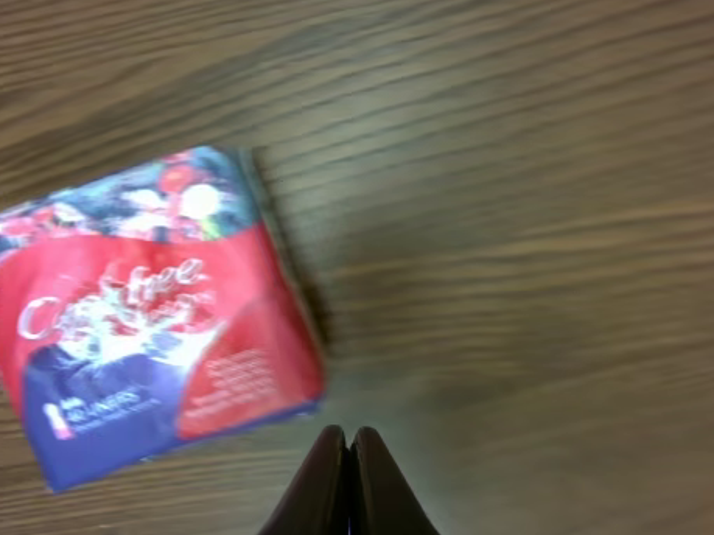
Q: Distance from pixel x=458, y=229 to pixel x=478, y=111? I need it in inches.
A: 2.3 inches
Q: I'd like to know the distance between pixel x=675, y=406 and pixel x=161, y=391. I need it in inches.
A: 10.0 inches
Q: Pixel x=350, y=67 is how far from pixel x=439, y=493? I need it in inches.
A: 8.9 inches
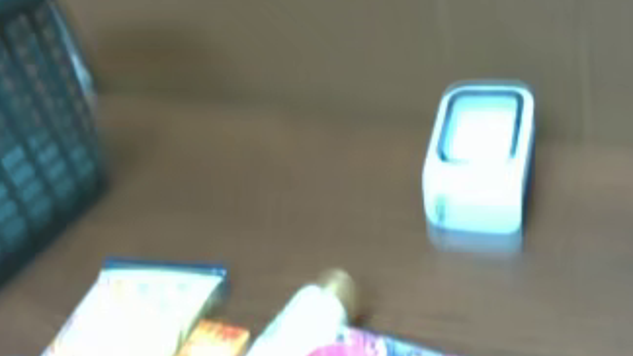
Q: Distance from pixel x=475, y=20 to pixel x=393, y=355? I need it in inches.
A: 14.3 inches
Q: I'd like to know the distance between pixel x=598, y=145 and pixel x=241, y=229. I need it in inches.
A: 14.9 inches
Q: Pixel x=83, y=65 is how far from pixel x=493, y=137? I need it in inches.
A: 29.9 inches
